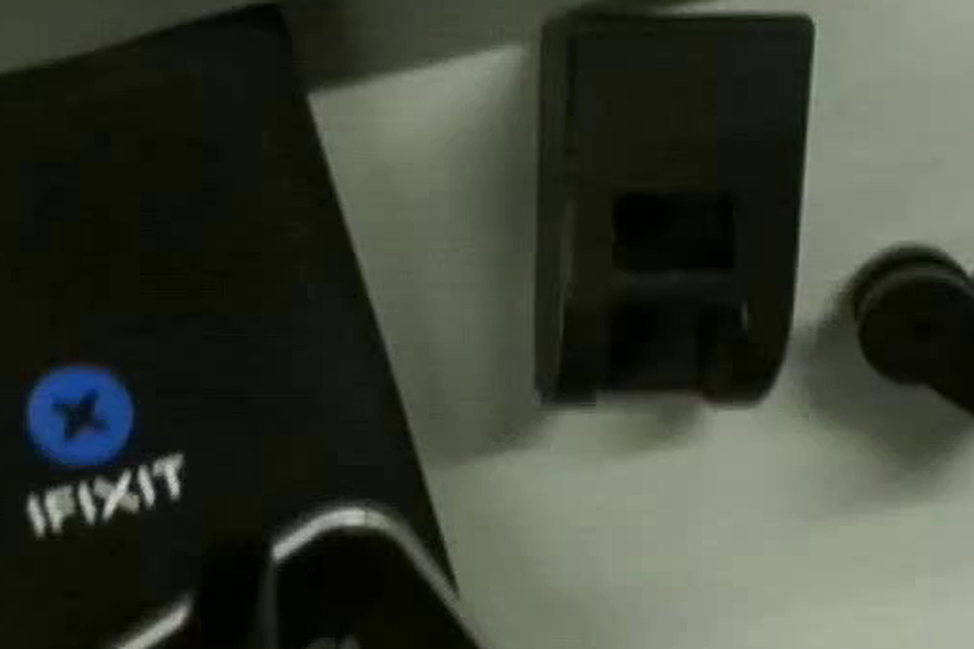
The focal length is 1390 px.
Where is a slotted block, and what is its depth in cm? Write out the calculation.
Location: (676, 160)
Edges: (668, 398), (678, 16)
Size in the image = sqrt((678 - 668)^2 + (398 - 16)^2) = 382 px
Physical size ≈ 7.7 cm
Depth = focal length * physical size / size in the image = 1390 * 7.7 / 382 = 28.0 cm
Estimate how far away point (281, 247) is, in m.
0.282
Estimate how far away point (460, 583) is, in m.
0.332
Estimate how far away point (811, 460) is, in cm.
32.4
